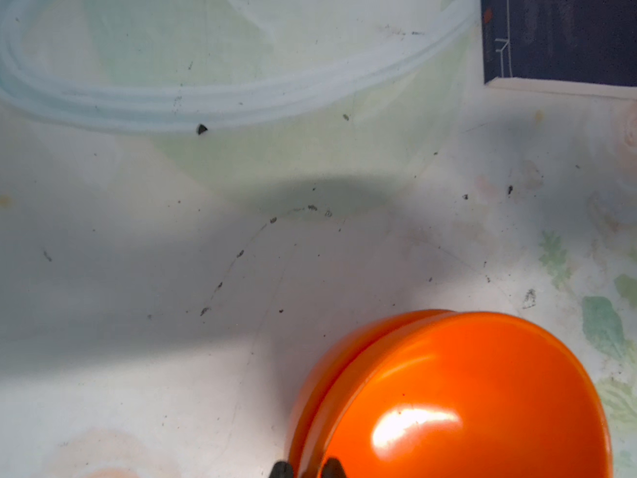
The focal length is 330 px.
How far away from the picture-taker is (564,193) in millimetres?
220

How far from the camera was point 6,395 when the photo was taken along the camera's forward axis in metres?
0.123

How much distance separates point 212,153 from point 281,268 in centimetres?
5.9

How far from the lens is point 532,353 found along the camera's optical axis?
11.8 cm

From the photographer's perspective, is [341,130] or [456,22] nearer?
[341,130]

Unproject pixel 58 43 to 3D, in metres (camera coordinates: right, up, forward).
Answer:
(-0.107, 0.074, 0.140)

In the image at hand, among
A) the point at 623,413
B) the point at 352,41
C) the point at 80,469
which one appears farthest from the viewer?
the point at 623,413

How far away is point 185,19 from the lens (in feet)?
0.512

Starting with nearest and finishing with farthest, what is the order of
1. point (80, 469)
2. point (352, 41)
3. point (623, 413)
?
point (80, 469) < point (352, 41) < point (623, 413)

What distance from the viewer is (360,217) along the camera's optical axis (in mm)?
176

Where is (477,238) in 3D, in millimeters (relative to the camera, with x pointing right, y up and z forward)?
(94, -1, 198)

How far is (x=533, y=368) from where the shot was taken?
0.391 ft

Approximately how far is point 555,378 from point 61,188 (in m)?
0.206

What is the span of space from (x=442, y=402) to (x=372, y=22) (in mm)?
178

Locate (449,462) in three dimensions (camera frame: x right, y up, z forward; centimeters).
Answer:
(5.4, -8.7, 12.8)

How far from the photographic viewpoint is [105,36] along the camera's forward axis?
0.477 feet

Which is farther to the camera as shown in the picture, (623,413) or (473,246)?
(623,413)

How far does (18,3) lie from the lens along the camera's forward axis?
13.7cm

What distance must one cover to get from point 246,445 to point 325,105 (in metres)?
0.163

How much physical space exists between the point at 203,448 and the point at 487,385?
0.418 feet

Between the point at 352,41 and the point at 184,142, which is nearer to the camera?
the point at 184,142

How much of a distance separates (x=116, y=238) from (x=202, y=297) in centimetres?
4.4

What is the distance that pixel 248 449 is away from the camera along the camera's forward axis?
0.491 ft
